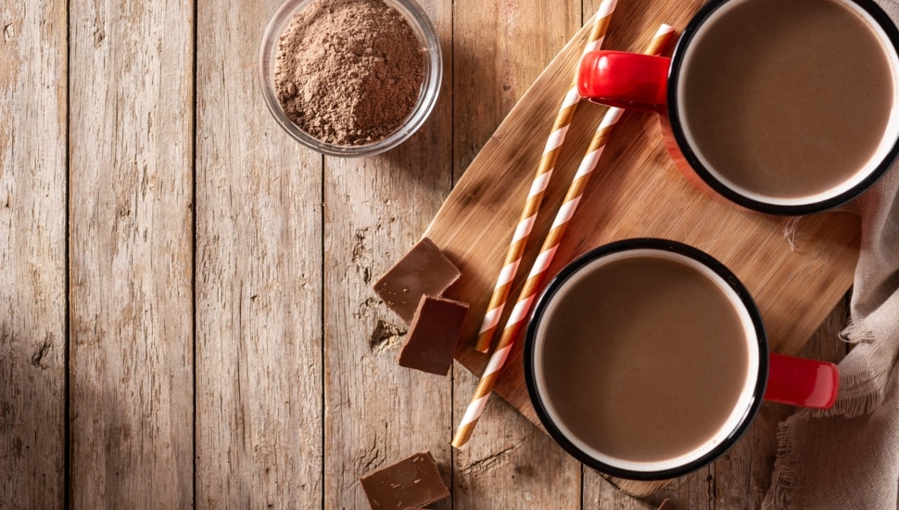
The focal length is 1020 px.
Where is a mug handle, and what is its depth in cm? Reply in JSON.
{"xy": [625, 80], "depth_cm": 36.4}
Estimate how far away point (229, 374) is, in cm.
48.2
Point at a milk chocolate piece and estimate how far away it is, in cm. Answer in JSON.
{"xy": [416, 278], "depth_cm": 41.8}
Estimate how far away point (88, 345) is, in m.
0.489
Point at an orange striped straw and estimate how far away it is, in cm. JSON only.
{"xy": [545, 259], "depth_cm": 40.2}
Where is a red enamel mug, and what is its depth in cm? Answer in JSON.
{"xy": [657, 361], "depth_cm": 37.9}
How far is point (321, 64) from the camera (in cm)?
43.8
